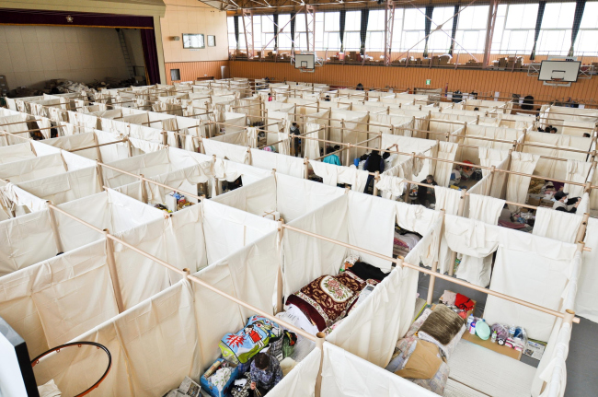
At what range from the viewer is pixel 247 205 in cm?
760

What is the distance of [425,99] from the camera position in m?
18.3

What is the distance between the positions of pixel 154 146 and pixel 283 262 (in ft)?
18.7

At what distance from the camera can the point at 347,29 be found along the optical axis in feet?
91.1

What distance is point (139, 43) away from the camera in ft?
92.2

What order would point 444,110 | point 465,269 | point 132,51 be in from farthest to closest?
point 132,51
point 444,110
point 465,269

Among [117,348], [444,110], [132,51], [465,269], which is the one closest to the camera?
[117,348]

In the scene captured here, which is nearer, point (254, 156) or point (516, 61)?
point (254, 156)

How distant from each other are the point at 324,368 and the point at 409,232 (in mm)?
5488

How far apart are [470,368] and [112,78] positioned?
3008 cm

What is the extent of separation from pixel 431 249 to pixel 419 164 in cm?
410

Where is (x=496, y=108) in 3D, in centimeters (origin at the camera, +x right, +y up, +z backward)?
(822, 375, -1589)

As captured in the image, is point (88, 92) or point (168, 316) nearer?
point (168, 316)

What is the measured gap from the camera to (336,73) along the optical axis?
2783 centimetres

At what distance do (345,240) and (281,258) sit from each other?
77.3 inches

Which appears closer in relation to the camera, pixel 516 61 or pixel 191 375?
pixel 191 375

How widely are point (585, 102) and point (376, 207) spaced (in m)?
19.2

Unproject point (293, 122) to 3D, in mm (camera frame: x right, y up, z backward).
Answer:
(-173, 2586, -13086)

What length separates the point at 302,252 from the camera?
6.30 metres

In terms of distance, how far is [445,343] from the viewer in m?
5.72

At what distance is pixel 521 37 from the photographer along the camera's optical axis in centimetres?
2266

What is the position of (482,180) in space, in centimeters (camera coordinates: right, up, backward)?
(377, 38, -784)

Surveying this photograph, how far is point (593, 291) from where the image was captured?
20.4 ft
